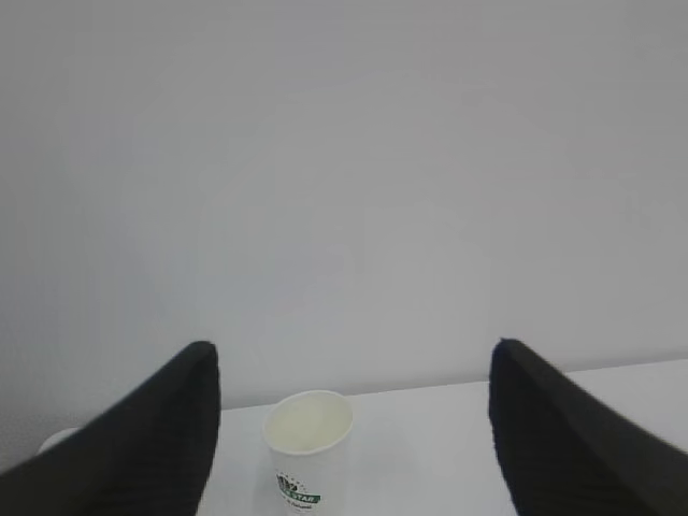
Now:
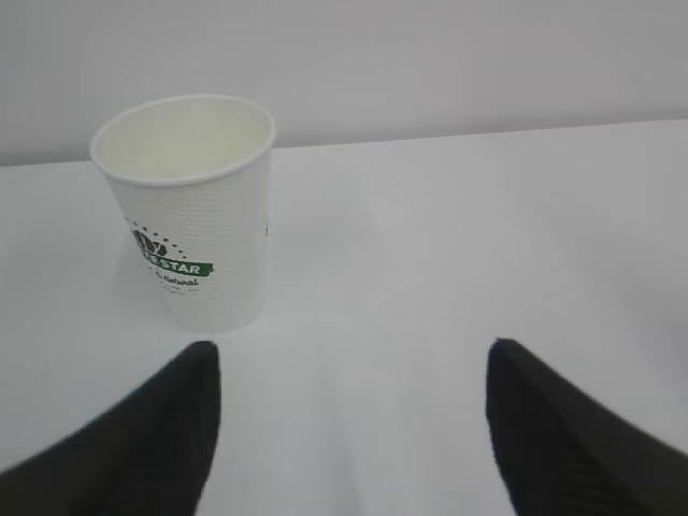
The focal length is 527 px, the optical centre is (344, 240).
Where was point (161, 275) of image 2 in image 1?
[290, 502]
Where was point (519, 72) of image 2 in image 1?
[514, 336]
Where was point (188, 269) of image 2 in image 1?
[307, 499]
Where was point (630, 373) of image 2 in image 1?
out of view
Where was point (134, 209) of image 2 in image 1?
[283, 466]
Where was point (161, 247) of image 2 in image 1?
[294, 486]
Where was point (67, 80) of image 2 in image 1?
[220, 358]
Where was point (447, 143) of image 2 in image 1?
[468, 388]
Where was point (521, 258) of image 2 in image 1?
hidden
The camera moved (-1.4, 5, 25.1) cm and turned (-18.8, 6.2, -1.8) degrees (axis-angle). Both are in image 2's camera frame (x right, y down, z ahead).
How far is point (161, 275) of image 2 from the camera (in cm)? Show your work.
Match in image 1: (290, 502)
Lens distortion: small
Without the rotation = (290, 502) rotated by (18.8, -6.2, 1.8) degrees = (234, 311)
Shift in x = 234 - 161 = 73 px
Pixels from centre = 234 - 344 = -110 px
Depth = (focal length × move right - pixels from centre × move ahead) / shift = (527 × (-1.4) - (-110) × 25.1) / 73 = (-737.8 - (-2761)) / 73 = 2023.2 / 73 = 27.7 cm
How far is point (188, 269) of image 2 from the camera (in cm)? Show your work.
Match in image 1: (307, 499)
Lens distortion: small
Without the rotation = (307, 499) rotated by (18.8, -6.2, 1.8) degrees = (250, 308)
Shift in x = 250 - 188 = 62 px
Pixels from centre = 250 - 344 = -94 px
Depth = (focal length × move right - pixels from centre × move ahead) / shift = (527 × (-1.4) - (-94) × 25.1) / 62 = (-737.8 - (-2359.4)) / 62 = 1621.6 / 62 = 26.2 cm
